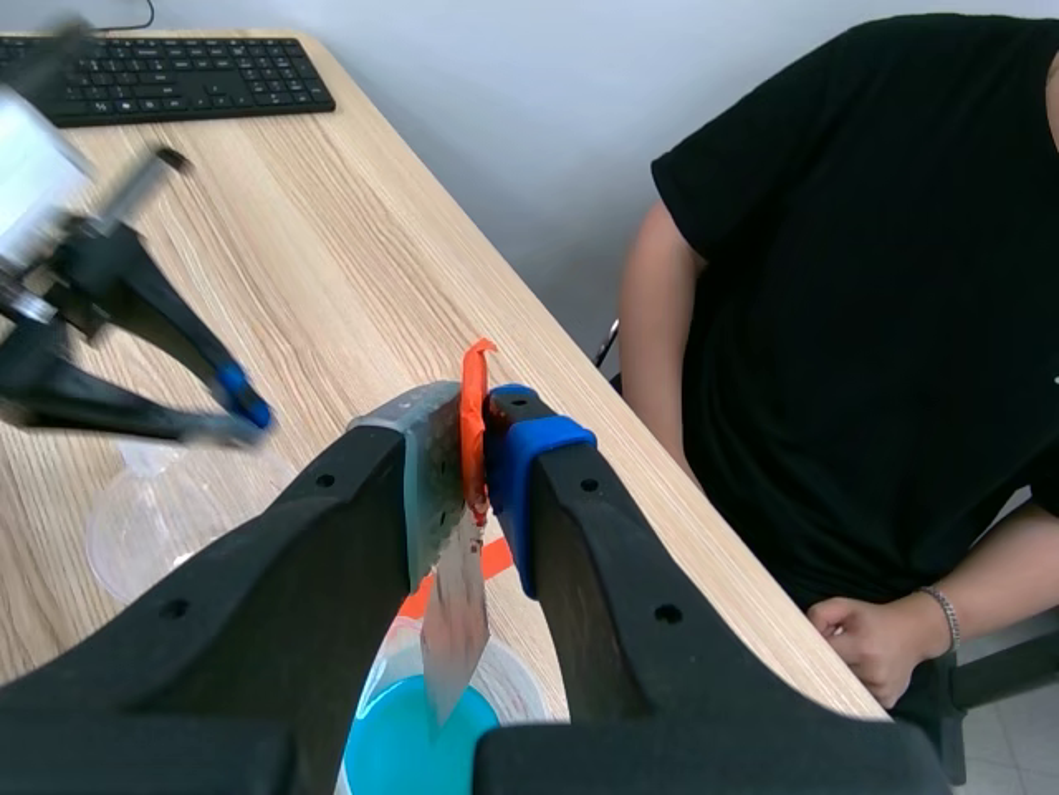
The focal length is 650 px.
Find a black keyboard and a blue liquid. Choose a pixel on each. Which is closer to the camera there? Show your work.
Black keyboard: at (129, 81), depth ≈ 58.2 cm
Blue liquid: at (394, 757), depth ≈ 32.7 cm
Depths: 32.7 < 58.2
Answer: blue liquid
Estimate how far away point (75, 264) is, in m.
0.214
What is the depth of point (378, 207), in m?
0.601
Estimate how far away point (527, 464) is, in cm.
10.0
